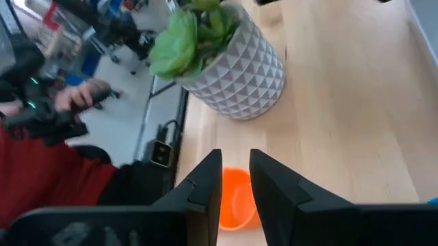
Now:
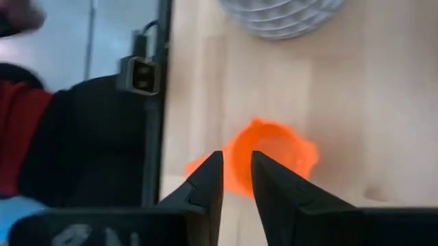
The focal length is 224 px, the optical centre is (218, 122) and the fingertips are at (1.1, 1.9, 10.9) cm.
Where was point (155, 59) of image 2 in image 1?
[172, 144]
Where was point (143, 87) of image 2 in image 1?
[161, 161]
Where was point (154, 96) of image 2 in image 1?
[169, 168]
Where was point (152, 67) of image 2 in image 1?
[168, 148]
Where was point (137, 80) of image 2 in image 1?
[156, 155]
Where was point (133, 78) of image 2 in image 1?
[153, 153]
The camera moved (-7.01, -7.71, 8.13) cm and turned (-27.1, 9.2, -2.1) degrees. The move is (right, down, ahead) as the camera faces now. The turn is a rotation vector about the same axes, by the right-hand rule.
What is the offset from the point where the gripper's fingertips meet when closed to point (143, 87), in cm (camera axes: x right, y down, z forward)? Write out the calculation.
In image 1: (161, 161)
Lens distortion: small
With the camera's turn undone = (161, 161) rotated by (27.1, -9.2, 2.1) degrees = (118, 48)
Parallax in y = 48 - 87 = -39 px
Pixels from centre = 48 - 122 = -74 px
Depth = (focal length * move down - pixels from centre * move ahead) / parallax = (224 * (-7.71) - (-74) * 8.13) / (-39) = (-1727.04 - (-601.62)) / (-39) = -1125.42 / (-39) = 28.9 cm
Right of the camera = (x - centre x) * depth / focal length = (143 - 218) * 28.9 / 224 = -9.7 cm
Down from the camera = (y - centre y) * depth / focal length = (87 - 122) * 28.9 / 224 = -4.5 cm
From the fingertips = (right, down, depth) - fingertips = (-9.7, -4.5, 28.9) - (1.1, 1.9, 10.9) = (-10.8, -6.4, 18.0) cm
Between the fingers? no
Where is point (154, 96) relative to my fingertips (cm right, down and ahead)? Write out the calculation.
In image 1: (169, 168)
Lens distortion: small
With the camera's turn undone = (169, 168) rotated by (27.1, -9.2, 2.1) degrees = (128, 57)
Parallax in y = 57 - 96 = -39 px
Pixels from centre = 57 - 122 = -65 px
Depth = (focal length * move down - pixels from centre * move ahead) / parallax = (224 * (-7.71) - (-65) * 8.13) / (-39) = (-1727.04 - (-528.45)) / (-39) = -1198.59 / (-39) = 30.7 cm
Right of the camera = (x - centre x) * depth / focal length = (154 - 218) * 30.7 / 224 = -8.8 cm
Down from the camera = (y - centre y) * depth / focal length = (96 - 122) * 30.7 / 224 = -3.6 cm
From the fingertips = (right, down, depth) - fingertips = (-8.8, -3.6, 30.7) - (1.1, 1.9, 10.9) = (-9.9, -5.5, 19.8) cm
Between the fingers? no
